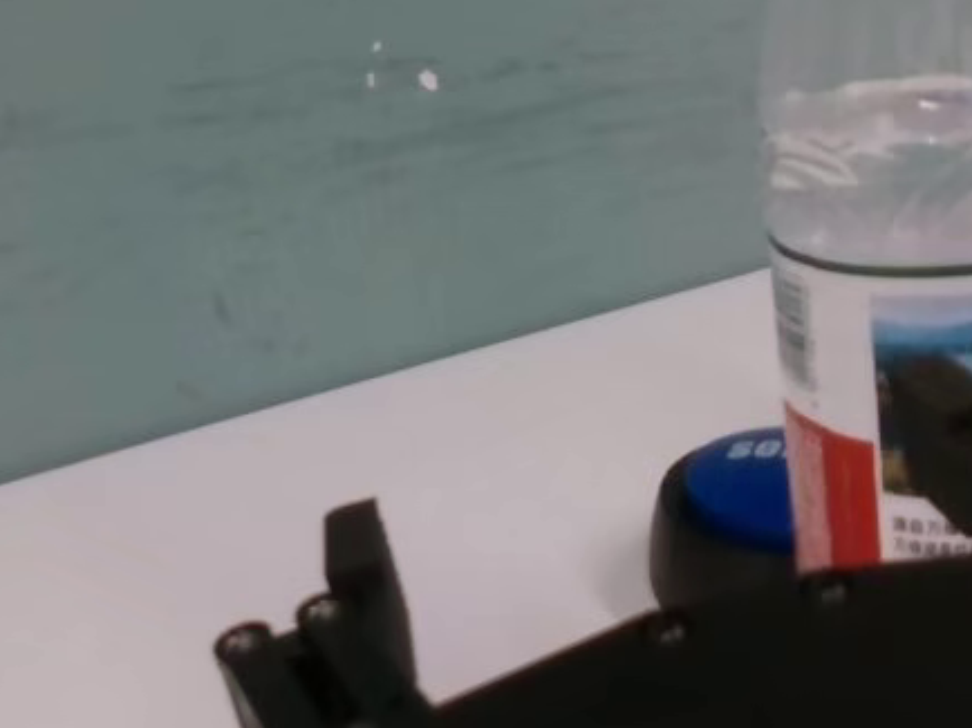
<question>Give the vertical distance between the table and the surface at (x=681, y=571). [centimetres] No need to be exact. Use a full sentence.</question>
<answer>Measured up from the table, the surface at (x=681, y=571) is at 2 centimetres.</answer>
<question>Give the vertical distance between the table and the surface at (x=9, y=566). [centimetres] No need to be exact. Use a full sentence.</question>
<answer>The surface at (x=9, y=566) is 0 centimetres above the table.</answer>
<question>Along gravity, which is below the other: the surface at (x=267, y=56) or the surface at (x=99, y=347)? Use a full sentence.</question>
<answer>The one that's lower is the surface at (x=99, y=347).</answer>
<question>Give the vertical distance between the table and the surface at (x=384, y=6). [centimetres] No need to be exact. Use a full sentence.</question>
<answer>The surface at (x=384, y=6) is 16 centimetres above the table.</answer>
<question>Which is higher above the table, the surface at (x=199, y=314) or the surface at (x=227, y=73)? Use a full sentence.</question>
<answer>The one that's higher is the surface at (x=227, y=73).</answer>
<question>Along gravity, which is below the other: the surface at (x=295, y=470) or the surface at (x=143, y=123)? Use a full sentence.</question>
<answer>Of the surface at (x=295, y=470) and the surface at (x=143, y=123), the surface at (x=295, y=470) is lower.</answer>
